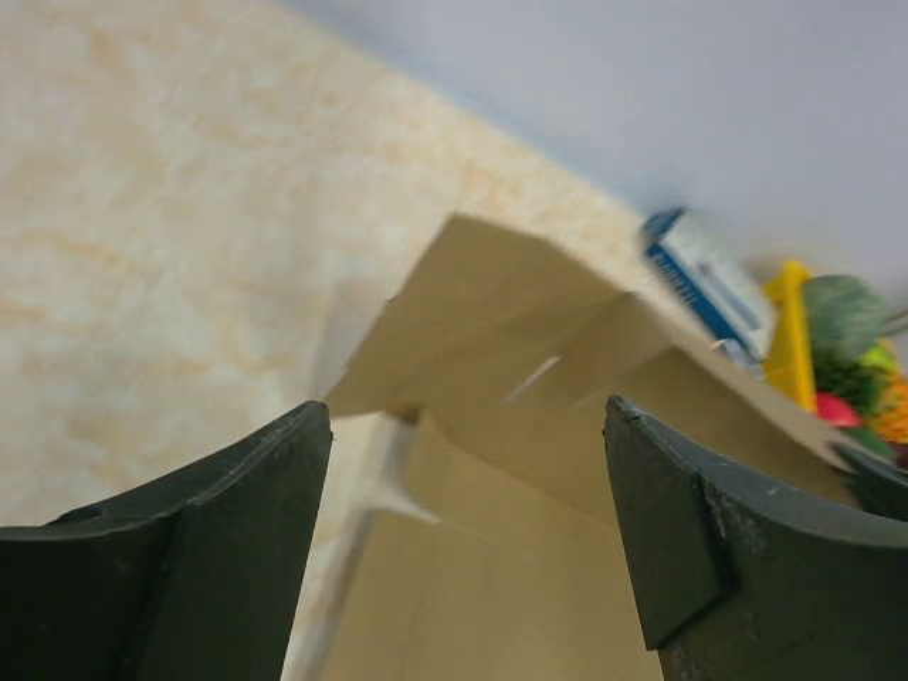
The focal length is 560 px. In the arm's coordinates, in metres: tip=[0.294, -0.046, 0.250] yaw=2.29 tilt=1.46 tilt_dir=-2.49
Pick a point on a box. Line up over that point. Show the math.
Box: pixel (502, 346)
Spot straight below the gripper: (255, 561)
Error right in the picture ≈ 0.097 m
Error up in the picture ≈ 0.117 m
Picture right, in the arm's axes = (cos(yaw), sin(yaw)) = (cos(2.29), sin(2.29)) = (-0.659, 0.752)
Picture up, in the arm's axes = (-sin(yaw), cos(yaw)) = (-0.752, -0.659)
Move = error right × picture right + error up × picture up = 0.097 × (-0.659, 0.752) + 0.117 × (-0.752, -0.659) = (-0.152, -0.004) m
Goal = tip + move = (0.294, -0.046) + (-0.152, -0.004) = (0.142, -0.050) m
Distance to move = √((-0.152)² + (-0.004)²) = 0.152 m
Lined up already (within 0.02 m)? 0.152 ≥ 0.02, so no
